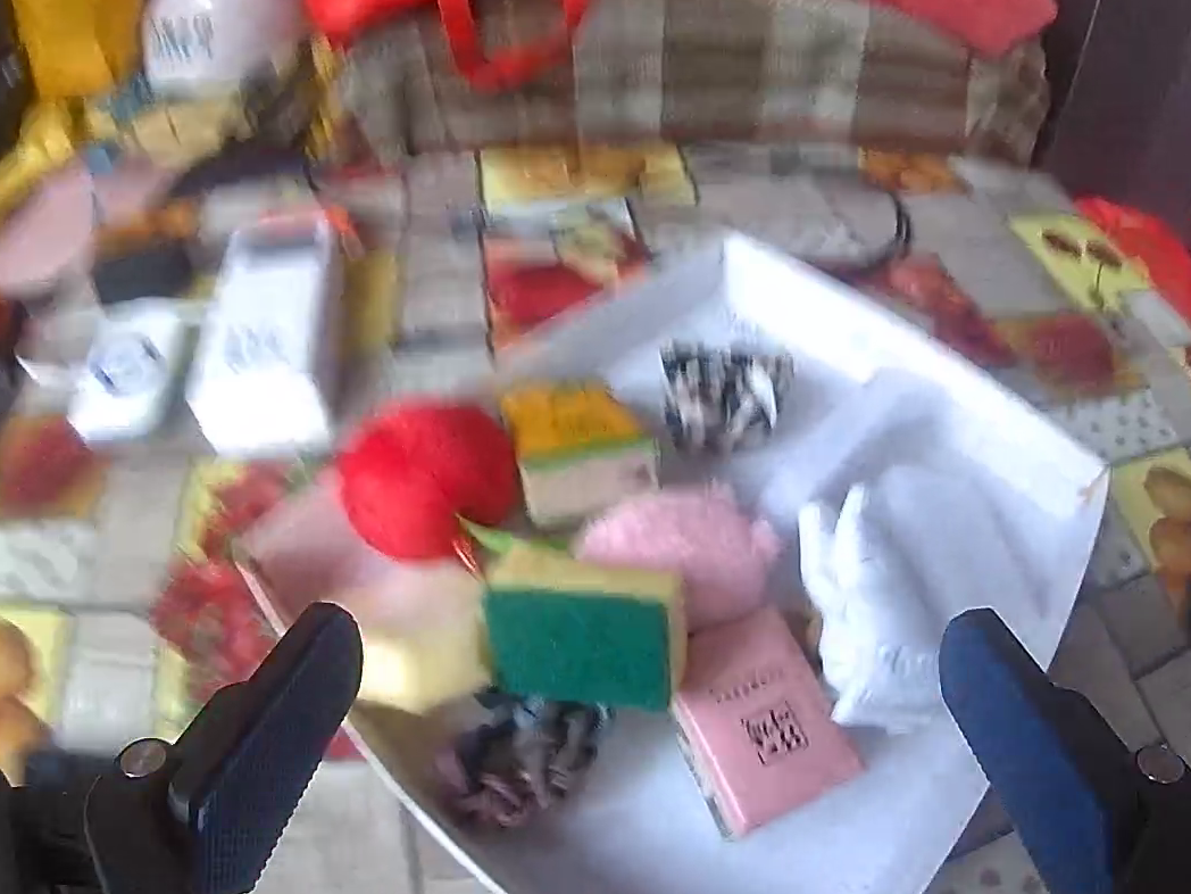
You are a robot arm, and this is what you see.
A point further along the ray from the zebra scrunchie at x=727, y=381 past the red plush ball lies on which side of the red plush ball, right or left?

left

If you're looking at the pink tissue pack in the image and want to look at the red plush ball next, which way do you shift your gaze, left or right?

left

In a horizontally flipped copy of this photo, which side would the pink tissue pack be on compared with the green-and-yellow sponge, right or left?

left

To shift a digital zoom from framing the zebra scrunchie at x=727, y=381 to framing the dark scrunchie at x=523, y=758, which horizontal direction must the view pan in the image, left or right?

left

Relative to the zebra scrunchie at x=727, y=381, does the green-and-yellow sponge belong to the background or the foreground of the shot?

the foreground

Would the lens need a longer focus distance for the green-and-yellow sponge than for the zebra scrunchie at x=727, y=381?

no

